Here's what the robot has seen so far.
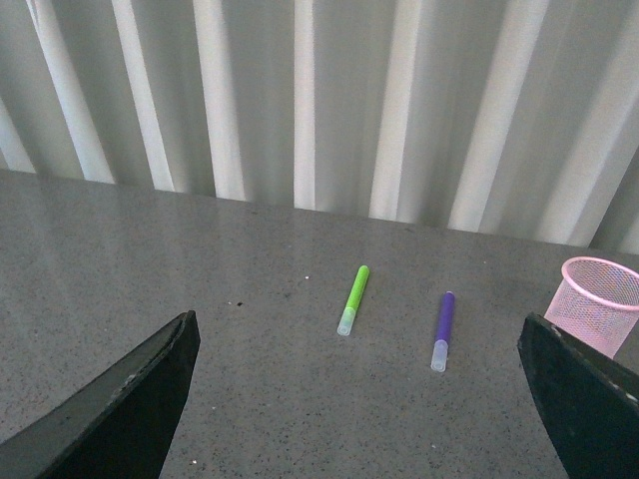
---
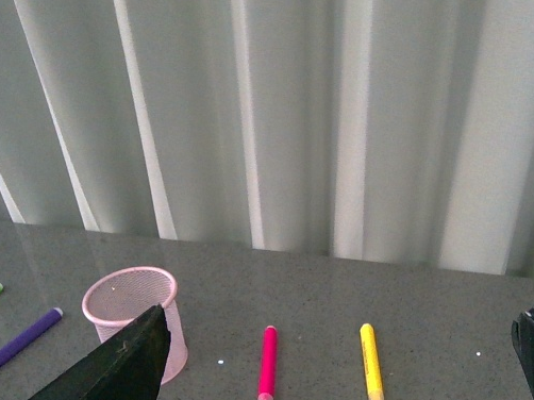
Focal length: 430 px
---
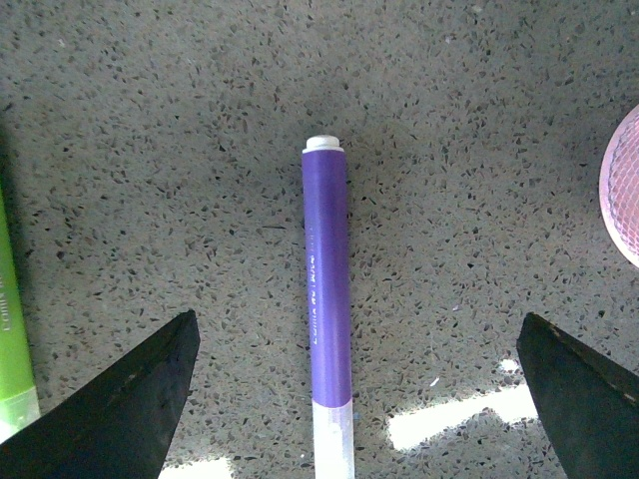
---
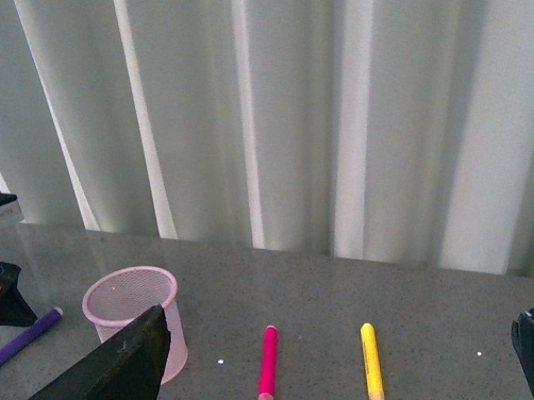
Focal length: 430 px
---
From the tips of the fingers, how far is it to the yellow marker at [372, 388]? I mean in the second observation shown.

36cm.

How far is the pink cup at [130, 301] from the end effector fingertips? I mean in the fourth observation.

40cm.

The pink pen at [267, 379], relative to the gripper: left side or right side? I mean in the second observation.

Left.

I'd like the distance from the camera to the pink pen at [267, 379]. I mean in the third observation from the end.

44cm.

